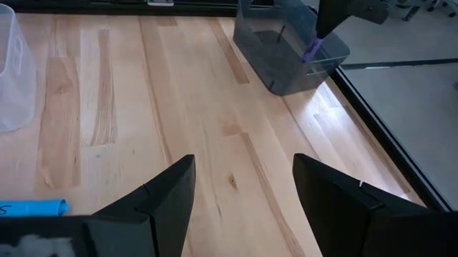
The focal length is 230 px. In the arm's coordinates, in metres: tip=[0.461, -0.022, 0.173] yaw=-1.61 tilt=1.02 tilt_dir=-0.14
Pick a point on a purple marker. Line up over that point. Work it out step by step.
Purple marker: pixel (309, 53)
Spot straight below the gripper: (210, 243)
Error right in the picture ≈ 0.156 m
Error up in the picture ≈ 0.301 m
Picture right, in the arm's axes = (cos(yaw), sin(yaw)) = (cos(-1.61), sin(-1.61)) = (-0.039, -0.999)
Picture up, in the arm's axes = (-sin(yaw), cos(yaw)) = (0.999, -0.039)
Move = error right × picture right + error up × picture up = 0.156 × (-0.039, -0.999) + 0.301 × (0.999, -0.039) = (0.295, -0.168) m
Target = tip + move = (0.461, -0.022) + (0.295, -0.168) = (0.756, -0.190) m
Distance to move = √(0.295² + (-0.168)²) = 0.339 m
Already lined up (within 0.02 m)? 0.339 ≥ 0.02, so no
